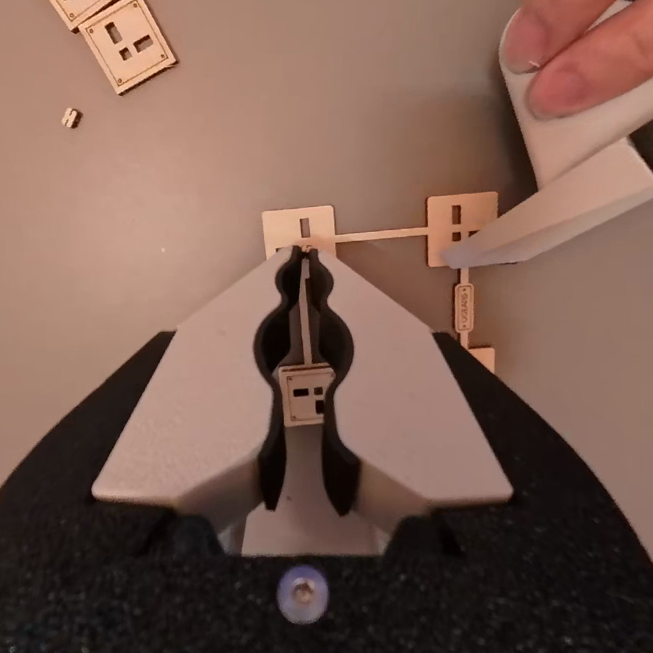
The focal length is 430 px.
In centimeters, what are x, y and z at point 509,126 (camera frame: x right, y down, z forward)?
(6.3, -7.1, 15.0)

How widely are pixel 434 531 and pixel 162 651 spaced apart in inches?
1.42

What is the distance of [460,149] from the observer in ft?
0.49

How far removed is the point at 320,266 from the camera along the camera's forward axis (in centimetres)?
12.3

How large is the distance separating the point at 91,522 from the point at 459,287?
138mm

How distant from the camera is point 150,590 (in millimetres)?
51

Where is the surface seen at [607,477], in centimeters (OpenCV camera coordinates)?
(12.0, 6.3, 19.7)

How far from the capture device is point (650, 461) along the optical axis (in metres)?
0.20

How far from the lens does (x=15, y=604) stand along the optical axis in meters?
0.05

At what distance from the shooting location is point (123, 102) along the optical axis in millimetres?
136

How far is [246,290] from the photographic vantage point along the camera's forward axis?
0.11 meters

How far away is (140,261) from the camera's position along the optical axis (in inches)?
6.02

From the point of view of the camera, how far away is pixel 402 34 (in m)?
0.14

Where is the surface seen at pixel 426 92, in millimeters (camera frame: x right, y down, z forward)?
(34, -81, 144)
